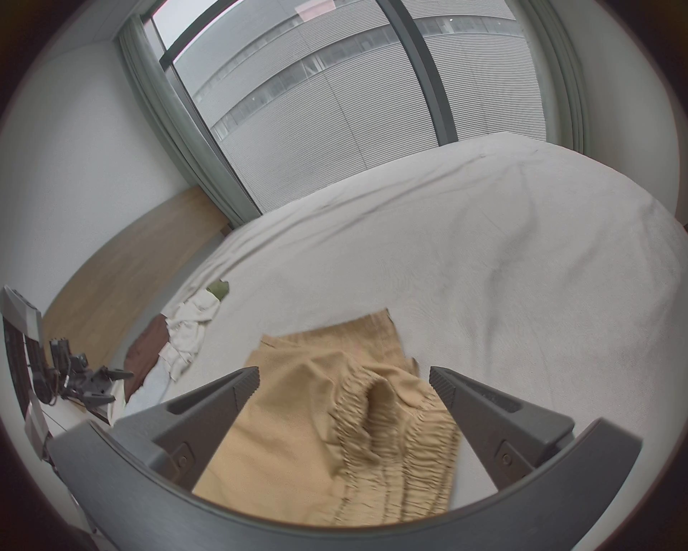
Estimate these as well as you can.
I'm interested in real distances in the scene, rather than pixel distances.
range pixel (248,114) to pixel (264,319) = 1347 millimetres
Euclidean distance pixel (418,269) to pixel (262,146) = 1320 millimetres
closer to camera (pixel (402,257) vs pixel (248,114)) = pixel (402,257)
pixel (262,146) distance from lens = 1023 millimetres
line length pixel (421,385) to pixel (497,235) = 240 millimetres
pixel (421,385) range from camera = 135 millimetres
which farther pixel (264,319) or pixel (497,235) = pixel (264,319)
